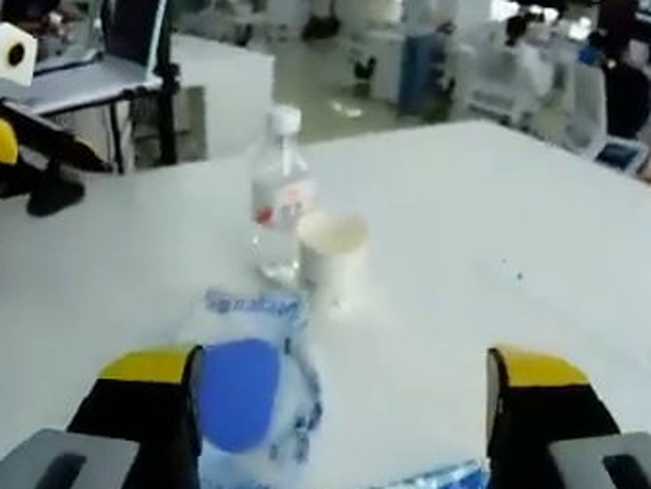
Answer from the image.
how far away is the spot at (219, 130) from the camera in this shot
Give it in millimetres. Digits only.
2052
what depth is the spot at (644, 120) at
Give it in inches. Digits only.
70.5
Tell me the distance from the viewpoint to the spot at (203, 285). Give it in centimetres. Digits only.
41.9
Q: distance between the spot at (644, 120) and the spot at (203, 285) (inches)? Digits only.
99.4
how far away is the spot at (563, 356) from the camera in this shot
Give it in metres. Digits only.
0.340
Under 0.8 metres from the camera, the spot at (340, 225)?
yes
